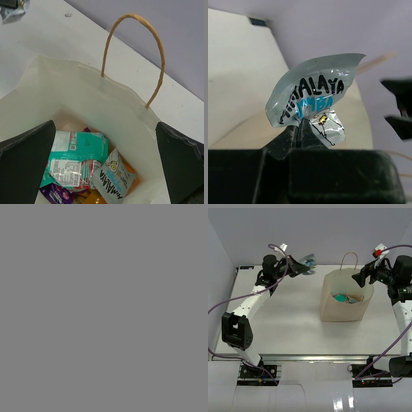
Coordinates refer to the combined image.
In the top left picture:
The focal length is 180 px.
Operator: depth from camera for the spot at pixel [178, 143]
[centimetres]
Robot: Depth: 9.8 cm.
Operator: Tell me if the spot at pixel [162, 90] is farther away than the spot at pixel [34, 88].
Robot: Yep.
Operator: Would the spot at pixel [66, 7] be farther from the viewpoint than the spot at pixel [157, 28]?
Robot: Yep.
